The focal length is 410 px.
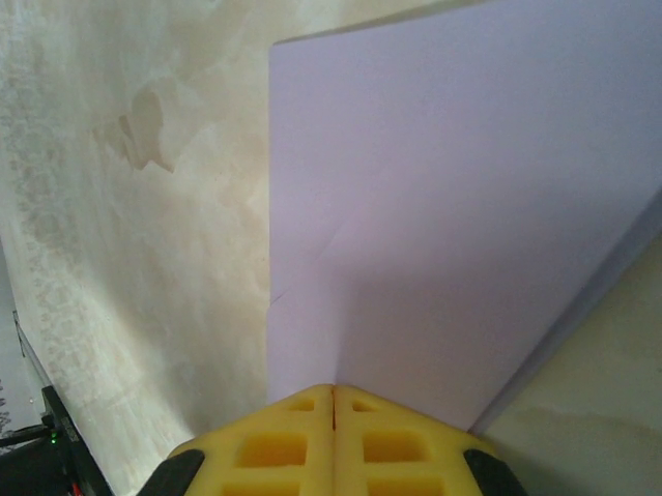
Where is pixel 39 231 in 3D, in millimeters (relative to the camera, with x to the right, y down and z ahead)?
(-233, -13, 323)

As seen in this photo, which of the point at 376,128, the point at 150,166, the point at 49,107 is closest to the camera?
the point at 376,128

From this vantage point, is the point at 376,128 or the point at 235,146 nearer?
the point at 376,128

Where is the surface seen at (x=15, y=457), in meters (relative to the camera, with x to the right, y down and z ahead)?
(-0.291, 0.192, 0.369)

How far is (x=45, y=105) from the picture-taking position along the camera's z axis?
23.5cm

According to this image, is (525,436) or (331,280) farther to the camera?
(331,280)

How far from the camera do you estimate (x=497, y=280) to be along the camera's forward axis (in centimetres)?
6.1

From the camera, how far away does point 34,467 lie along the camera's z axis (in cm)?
36.7

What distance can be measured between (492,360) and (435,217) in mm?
25

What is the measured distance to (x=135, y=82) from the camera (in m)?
0.14

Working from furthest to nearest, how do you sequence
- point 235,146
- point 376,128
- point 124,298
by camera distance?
point 124,298
point 235,146
point 376,128

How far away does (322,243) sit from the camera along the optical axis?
0.09 meters

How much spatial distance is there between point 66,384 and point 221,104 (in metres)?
0.39

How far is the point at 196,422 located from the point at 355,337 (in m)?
0.11

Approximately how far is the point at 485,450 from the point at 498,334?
1.9 centimetres

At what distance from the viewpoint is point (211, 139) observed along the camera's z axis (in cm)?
11.1

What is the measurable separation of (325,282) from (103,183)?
5.77 inches

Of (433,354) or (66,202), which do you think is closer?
(433,354)

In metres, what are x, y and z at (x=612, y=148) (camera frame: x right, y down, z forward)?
(0.033, -0.012, 0.048)

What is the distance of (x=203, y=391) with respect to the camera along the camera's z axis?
15.0 cm

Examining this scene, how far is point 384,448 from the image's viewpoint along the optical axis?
7.2cm

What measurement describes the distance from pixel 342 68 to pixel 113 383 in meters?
0.25

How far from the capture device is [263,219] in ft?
0.33
